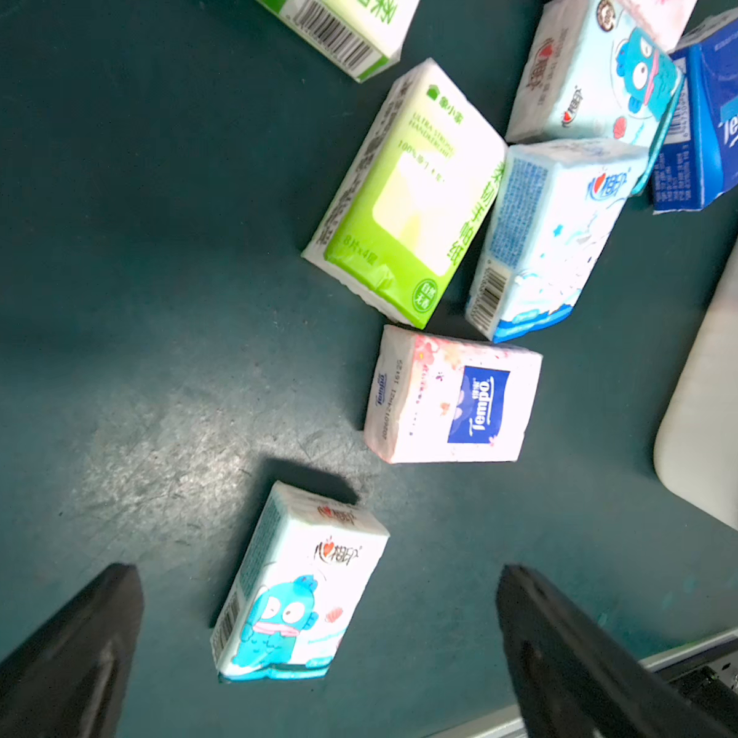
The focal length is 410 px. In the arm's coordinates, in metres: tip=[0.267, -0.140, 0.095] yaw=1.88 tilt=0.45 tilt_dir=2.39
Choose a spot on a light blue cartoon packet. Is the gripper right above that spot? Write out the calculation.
Light blue cartoon packet: pixel (317, 544)
Spot straight below the gripper: (243, 441)
Offset right in the image ≈ 0.022 m
Offset up in the image ≈ -0.034 m
Image right, in the arm's axes = (cos(yaw), sin(yaw)) = (cos(1.88), sin(1.88)) = (-0.304, 0.953)
Image up, in the arm's axes = (-sin(yaw), cos(yaw)) = (-0.953, -0.304)
Move = offset right * image right + offset up * image up = 0.022 * (-0.304, 0.953) + (-0.034) * (-0.953, -0.304) = (0.026, 0.031) m
Target = tip + move = (0.267, -0.140) + (0.026, 0.031) = (0.293, -0.109) m
Length of the move = sqrt(0.026^2 + 0.031^2) = 0.040 m
Lined up (within 0.02 m)? 0.040 >= 0.02, so no
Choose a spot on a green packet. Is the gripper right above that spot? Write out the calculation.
Green packet: pixel (415, 198)
Spot straight below the gripper: (243, 441)
Offset right in the image ≈ 0.057 m
Offset up in the image ≈ 0.088 m
Image right, in the arm's axes = (cos(yaw), sin(yaw)) = (cos(1.88), sin(1.88)) = (-0.304, 0.953)
Image up, in the arm's axes = (-sin(yaw), cos(yaw)) = (-0.953, -0.304)
Move = offset right * image right + offset up * image up = 0.057 * (-0.304, 0.953) + 0.088 * (-0.953, -0.304) = (-0.101, 0.028) m
Target = tip + move = (0.267, -0.140) + (-0.101, 0.028) = (0.166, -0.112) m
Length of the move = sqrt((-0.101)^2 + 0.028^2) = 0.105 m
Lined up (within 0.02 m)? 0.105 >= 0.02, so no
